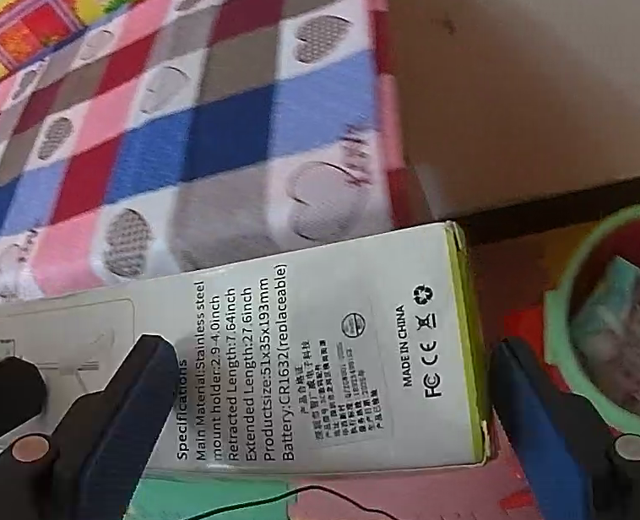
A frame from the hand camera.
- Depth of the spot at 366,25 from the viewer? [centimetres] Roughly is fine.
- approximately 35 cm
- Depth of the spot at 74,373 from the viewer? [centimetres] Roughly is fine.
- approximately 14 cm
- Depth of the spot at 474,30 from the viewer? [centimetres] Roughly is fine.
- approximately 61 cm
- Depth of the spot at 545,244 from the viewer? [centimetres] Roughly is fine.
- approximately 102 cm
